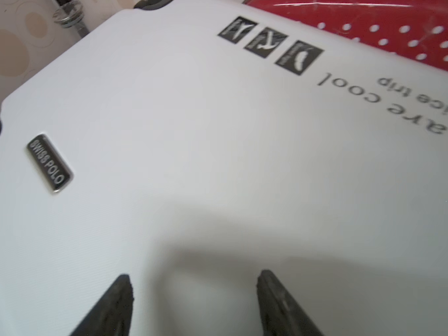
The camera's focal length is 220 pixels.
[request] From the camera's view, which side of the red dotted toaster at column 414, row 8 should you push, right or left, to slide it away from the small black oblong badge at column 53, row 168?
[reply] left
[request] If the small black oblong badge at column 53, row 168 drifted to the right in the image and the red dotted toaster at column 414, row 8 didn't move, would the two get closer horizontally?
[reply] yes
